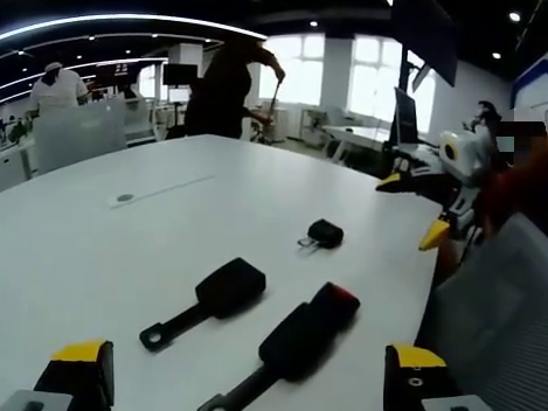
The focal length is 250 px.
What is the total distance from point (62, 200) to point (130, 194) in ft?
0.678

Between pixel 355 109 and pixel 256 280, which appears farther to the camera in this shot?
pixel 355 109

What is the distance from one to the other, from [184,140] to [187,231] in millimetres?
854

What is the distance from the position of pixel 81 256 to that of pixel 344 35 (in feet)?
17.617

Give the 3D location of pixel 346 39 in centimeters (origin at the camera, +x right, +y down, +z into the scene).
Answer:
(152.7, -331.6, 397.0)

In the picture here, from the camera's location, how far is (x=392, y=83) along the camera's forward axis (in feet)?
12.410

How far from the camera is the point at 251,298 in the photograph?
10.62 inches

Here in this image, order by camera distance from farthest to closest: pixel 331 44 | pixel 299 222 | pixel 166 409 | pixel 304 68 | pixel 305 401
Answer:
pixel 304 68, pixel 331 44, pixel 299 222, pixel 305 401, pixel 166 409

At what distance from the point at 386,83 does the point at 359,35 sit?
1109 millimetres

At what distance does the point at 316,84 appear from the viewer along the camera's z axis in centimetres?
468.4

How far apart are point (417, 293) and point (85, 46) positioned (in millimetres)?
6991

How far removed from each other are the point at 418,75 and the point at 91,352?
204.8 centimetres

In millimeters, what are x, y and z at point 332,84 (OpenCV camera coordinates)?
(1218, -2429, 4467)

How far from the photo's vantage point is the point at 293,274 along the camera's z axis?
33.5 cm

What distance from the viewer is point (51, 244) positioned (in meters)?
0.310

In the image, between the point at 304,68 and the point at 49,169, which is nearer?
the point at 49,169

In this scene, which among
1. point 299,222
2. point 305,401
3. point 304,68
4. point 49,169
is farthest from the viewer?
point 304,68

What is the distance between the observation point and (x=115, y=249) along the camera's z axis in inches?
13.12

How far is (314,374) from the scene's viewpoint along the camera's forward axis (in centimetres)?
19.9

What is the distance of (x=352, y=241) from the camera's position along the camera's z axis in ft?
1.413

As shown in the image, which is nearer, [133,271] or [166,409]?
[166,409]

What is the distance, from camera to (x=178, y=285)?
0.288 metres

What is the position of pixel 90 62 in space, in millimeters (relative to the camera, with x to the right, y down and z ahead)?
(-4590, -3970, 4348)
